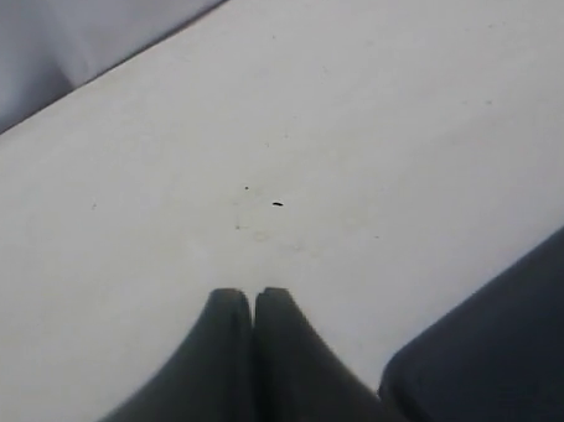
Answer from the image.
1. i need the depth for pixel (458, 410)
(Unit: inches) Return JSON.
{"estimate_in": 7.4}
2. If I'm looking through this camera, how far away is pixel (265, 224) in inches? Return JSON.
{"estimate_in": 12.5}
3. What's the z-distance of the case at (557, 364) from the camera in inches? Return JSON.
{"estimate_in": 7.6}
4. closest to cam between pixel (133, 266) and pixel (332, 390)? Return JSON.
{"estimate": "pixel (332, 390)"}
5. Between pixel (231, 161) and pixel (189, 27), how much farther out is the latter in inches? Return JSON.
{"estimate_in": 2.2}
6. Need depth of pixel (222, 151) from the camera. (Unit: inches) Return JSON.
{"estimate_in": 13.5}
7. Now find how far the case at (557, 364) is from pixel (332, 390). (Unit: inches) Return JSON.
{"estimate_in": 5.4}
